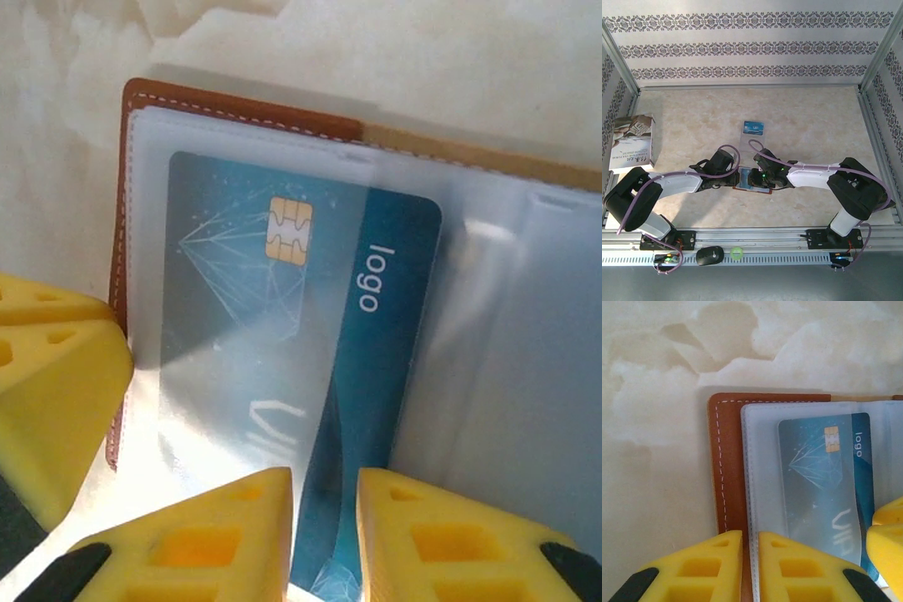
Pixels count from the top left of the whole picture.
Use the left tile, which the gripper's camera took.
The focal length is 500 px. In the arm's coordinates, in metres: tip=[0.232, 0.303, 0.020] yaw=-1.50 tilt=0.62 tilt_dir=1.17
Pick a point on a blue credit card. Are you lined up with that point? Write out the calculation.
Blue credit card: at (287, 301)
Where the gripper would land if it went straight down: (334, 487)
Error right in the image ~ -0.008 m
Error up in the image ~ 0.036 m
Image right, in the arm's axes = (cos(yaw), sin(yaw)) = (cos(-1.50), sin(-1.50)) = (0.071, -0.997)
Image up, in the arm's axes = (-sin(yaw), cos(yaw)) = (0.997, 0.071)
Move = error right * image right + error up * image up = -0.008 * (0.071, -0.997) + 0.036 * (0.997, 0.071) = (0.035, 0.011) m
New position = tip + move = (0.232, 0.303) + (0.035, 0.011) = (0.267, 0.314) m
Length of the move = sqrt(0.035**2 + 0.011**2) = 0.037 m
Lined up (within 0.02 m)? 0.037 >= 0.02, so no
